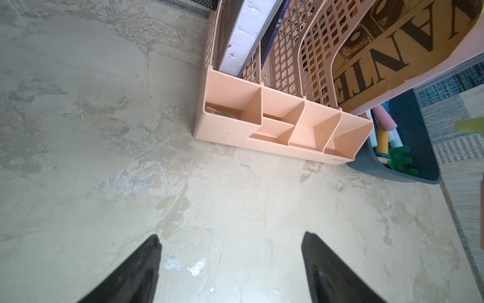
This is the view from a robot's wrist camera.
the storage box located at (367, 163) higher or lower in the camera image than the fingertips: higher
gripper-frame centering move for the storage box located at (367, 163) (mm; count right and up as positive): (+276, -99)
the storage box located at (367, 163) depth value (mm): 351
